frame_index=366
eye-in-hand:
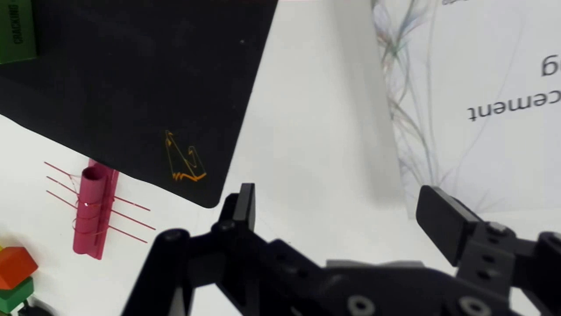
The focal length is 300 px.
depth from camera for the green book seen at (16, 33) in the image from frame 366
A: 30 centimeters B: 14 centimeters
A: 30 centimeters
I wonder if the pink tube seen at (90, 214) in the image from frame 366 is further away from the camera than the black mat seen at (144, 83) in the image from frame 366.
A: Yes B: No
A: Yes
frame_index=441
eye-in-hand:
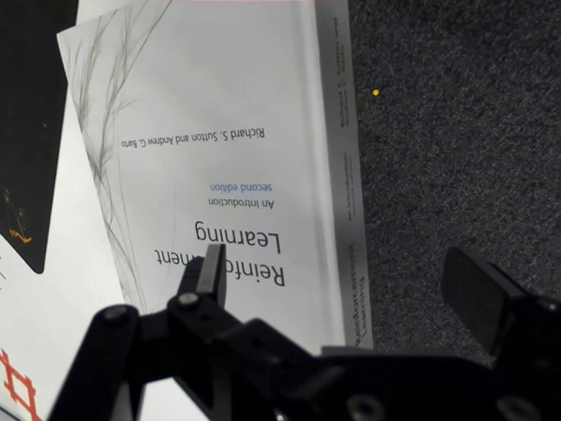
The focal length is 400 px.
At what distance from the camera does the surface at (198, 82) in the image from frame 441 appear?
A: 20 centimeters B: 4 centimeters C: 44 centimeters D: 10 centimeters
A: 20 centimeters
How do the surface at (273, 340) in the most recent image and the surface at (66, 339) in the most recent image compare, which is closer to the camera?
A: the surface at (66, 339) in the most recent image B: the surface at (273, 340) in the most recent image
B: the surface at (273, 340) in the most recent image
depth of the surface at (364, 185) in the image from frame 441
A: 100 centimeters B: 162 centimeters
A: 100 centimeters
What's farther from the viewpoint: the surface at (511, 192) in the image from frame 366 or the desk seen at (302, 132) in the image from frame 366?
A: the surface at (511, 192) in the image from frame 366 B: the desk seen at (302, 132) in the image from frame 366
B: the desk seen at (302, 132) in the image from frame 366
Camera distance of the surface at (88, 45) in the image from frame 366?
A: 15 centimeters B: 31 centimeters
B: 31 centimeters
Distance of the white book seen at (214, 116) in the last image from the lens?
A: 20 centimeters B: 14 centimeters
A: 20 centimeters
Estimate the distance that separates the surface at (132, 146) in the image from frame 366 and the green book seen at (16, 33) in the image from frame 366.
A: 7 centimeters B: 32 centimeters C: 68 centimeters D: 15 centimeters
D: 15 centimeters
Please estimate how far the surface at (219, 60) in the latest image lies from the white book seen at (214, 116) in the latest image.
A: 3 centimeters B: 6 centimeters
A: 3 centimeters
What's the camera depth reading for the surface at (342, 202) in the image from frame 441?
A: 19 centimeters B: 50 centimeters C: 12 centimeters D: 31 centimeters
A: 19 centimeters
